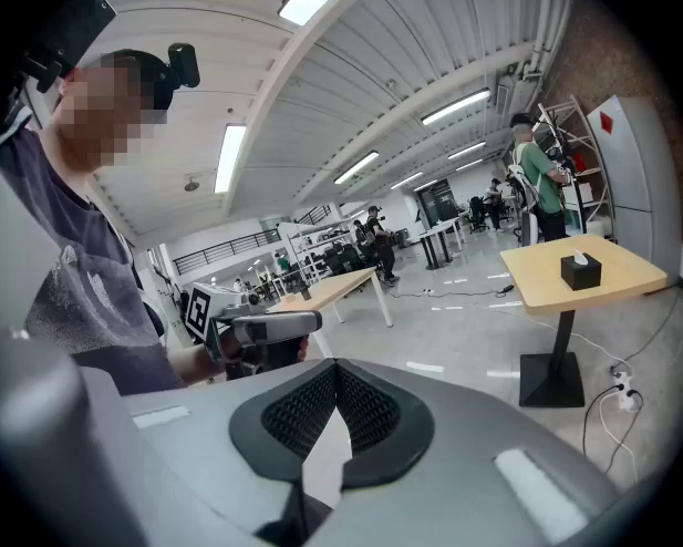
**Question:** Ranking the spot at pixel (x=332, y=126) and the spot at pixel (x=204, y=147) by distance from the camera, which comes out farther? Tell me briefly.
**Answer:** The spot at pixel (x=332, y=126), I'd say.

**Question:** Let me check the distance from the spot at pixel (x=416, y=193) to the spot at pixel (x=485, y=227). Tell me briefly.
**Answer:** Around 8.6 feet.

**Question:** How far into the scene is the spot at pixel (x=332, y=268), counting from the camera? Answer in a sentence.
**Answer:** I'd say 12.8 feet.

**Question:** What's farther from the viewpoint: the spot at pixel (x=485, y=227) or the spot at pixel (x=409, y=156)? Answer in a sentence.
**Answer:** I'd go with the spot at pixel (x=485, y=227).

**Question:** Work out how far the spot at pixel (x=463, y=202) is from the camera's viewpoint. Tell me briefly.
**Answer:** Estimated at 15.9 feet.

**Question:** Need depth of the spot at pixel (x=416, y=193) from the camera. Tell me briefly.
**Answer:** Approximately 16.9 feet.

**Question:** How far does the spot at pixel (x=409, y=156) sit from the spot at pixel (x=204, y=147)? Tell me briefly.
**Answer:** Just about 14.3 feet.

